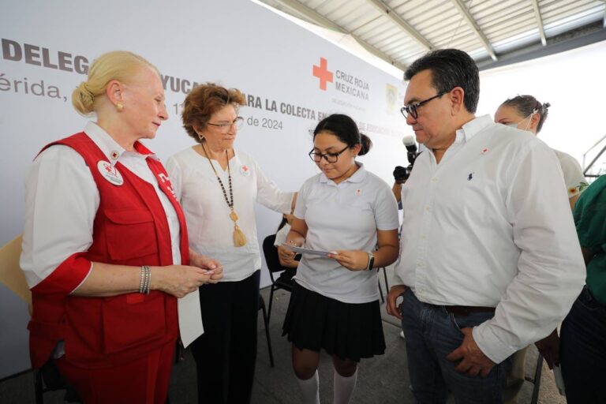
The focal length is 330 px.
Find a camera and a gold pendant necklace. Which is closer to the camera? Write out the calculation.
Camera: pixel (411, 158), depth ≈ 187.2 cm
Gold pendant necklace: pixel (229, 201), depth ≈ 112.7 cm
Compare the depths: 112.7 < 187.2
Closer to the camera: gold pendant necklace
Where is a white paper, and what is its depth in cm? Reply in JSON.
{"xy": [190, 318], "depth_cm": 86.4}
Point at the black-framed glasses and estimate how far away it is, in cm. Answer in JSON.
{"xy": [416, 106], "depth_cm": 84.4}
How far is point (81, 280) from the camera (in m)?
0.653
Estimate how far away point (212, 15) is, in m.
1.827
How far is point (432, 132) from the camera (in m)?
0.847
